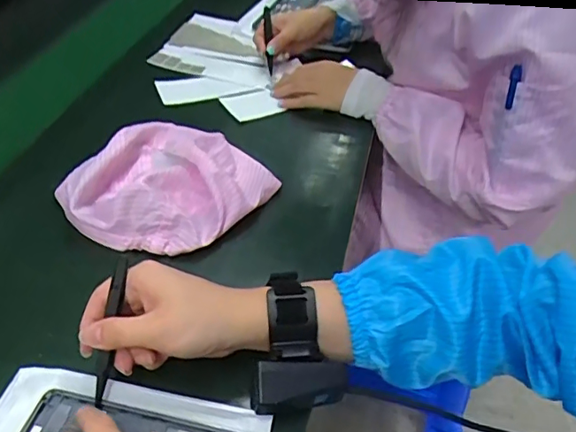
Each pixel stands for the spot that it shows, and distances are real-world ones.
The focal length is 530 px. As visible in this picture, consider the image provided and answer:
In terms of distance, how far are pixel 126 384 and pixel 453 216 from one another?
45.3 centimetres

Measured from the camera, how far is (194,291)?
38.9cm

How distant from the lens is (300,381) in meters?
0.38

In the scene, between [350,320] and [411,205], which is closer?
[350,320]

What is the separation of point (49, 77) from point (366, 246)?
0.53 m

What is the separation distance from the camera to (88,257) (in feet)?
1.68

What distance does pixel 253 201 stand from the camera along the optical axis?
1.797 feet

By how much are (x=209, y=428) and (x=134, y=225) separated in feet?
0.70

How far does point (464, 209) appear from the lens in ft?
2.09

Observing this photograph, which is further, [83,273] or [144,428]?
[83,273]

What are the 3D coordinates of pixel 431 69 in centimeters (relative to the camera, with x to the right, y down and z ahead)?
(16.1, -16.4, 59.5)

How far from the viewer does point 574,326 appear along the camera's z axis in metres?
0.33

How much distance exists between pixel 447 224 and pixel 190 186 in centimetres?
34.2

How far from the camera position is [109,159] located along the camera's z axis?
56.6 centimetres

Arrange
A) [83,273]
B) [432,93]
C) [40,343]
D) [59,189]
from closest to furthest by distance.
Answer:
[40,343]
[83,273]
[59,189]
[432,93]

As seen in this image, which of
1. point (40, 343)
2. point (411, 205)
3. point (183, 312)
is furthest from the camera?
point (411, 205)

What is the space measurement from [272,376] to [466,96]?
42.1cm

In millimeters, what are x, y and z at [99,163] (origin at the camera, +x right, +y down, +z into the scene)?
(-198, -55, 557)

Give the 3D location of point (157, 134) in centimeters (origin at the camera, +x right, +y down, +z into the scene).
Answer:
(-15.7, -9.8, 63.7)

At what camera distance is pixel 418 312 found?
38.3 centimetres

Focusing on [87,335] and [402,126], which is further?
[402,126]

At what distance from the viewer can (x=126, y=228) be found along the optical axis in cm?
50.9

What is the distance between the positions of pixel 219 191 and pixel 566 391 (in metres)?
0.34
